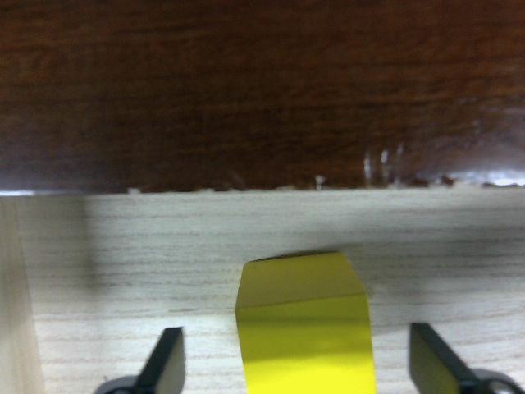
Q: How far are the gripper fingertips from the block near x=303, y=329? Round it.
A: 3 cm
